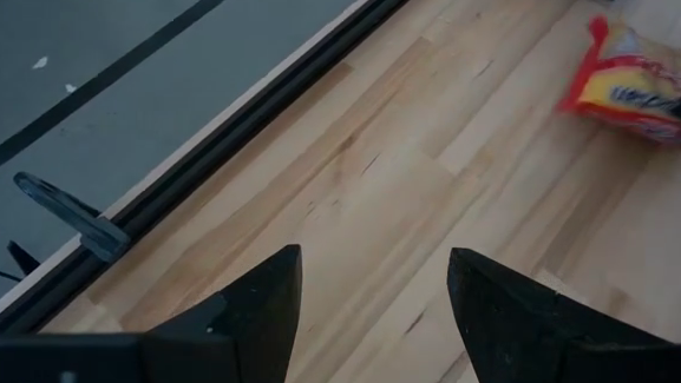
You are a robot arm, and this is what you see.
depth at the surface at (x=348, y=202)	12.5 in
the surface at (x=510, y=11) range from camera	15.7 in
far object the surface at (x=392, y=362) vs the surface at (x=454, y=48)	The surface at (x=454, y=48)
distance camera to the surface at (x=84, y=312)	11.0 in
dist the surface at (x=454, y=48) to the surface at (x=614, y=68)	5.4 in
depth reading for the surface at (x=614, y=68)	12.6 in
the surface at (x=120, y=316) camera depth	11.0 in
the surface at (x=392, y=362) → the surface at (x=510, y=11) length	14.4 in
